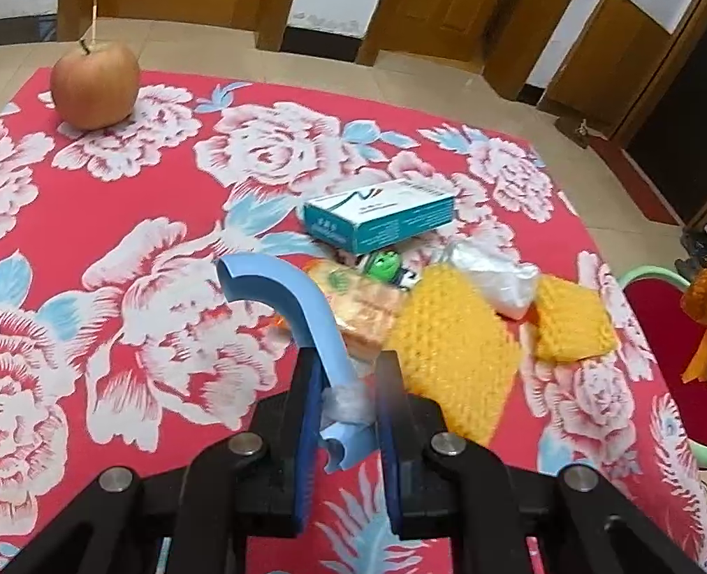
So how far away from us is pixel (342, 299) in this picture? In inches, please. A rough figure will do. 9in.
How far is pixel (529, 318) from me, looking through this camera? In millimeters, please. 285mm.
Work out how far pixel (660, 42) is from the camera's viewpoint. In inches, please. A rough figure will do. 72in.
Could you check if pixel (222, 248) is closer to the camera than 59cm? Yes.
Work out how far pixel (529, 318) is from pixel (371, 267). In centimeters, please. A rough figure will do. 12cm.
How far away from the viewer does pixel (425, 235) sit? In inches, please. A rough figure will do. 12in.
